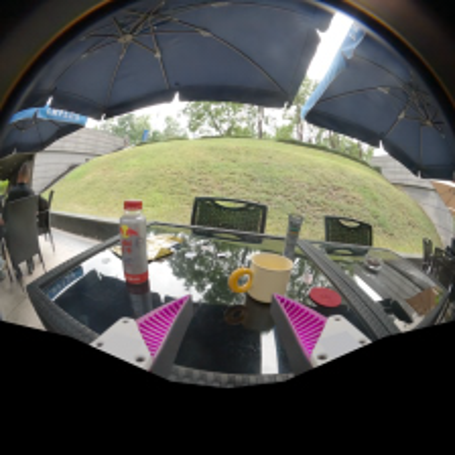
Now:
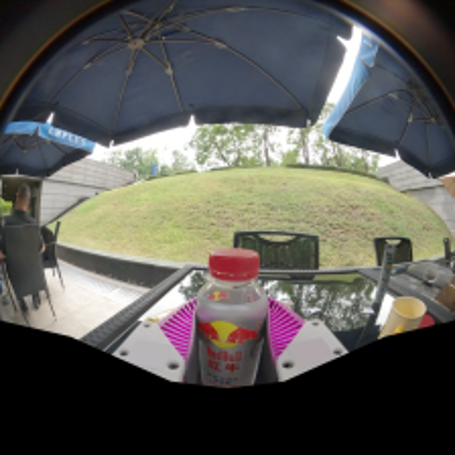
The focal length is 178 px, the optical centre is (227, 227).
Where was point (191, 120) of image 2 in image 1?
[176, 97]
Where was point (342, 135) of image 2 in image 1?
[320, 118]
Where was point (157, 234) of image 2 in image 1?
[141, 198]
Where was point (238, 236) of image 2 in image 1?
[197, 201]
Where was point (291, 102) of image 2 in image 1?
[271, 84]
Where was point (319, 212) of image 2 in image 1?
[299, 188]
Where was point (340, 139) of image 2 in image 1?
[317, 122]
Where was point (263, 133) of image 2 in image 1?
[252, 107]
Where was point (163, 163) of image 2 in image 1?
[155, 129]
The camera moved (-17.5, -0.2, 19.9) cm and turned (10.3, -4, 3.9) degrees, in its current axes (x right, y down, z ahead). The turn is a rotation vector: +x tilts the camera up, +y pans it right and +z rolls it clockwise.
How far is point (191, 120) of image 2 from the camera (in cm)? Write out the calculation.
Match in image 1: (176, 97)
Lens distortion: too large to triangulate
Depth: about 163.1 cm
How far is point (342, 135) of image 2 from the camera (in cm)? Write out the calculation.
Match in image 1: (320, 118)
Lens distortion: too large to triangulate
Depth: about 145.8 cm
